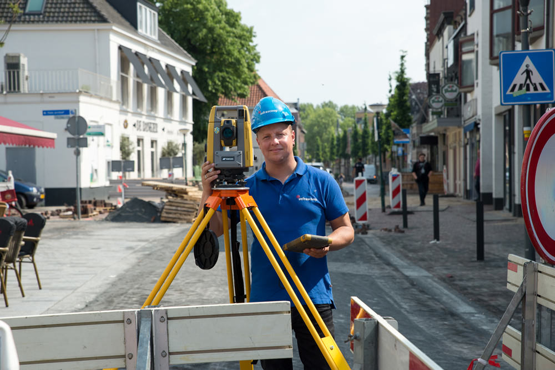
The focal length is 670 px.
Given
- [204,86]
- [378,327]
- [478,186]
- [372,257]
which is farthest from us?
[204,86]

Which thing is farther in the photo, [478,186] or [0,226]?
[478,186]

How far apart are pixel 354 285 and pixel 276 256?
5.55 metres

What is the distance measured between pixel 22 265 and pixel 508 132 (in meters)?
15.9

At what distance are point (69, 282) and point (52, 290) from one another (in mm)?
649

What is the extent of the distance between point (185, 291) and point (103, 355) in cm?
601

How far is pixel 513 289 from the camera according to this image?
3680 mm

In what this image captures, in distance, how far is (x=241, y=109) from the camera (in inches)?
123

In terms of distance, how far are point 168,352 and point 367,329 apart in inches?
29.1

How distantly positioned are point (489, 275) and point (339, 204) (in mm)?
6763

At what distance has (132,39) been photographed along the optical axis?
118ft

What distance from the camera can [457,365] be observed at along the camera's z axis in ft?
17.0

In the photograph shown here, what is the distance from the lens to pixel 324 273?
3303 millimetres

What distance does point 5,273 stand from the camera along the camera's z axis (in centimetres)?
780

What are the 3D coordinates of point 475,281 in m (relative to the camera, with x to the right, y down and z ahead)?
(2.67, 1.30, 9.05)

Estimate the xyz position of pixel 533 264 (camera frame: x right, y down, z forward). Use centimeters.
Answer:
(128, 40, 336)

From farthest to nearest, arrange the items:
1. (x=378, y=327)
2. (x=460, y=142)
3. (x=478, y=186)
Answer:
(x=460, y=142), (x=478, y=186), (x=378, y=327)

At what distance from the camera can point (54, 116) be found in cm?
2905

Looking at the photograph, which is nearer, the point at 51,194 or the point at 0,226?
the point at 0,226

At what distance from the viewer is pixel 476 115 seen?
28.3 meters

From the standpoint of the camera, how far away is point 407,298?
8008mm

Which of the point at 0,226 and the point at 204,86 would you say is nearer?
the point at 0,226

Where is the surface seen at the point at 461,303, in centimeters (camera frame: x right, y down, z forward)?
(210, 136, 768)
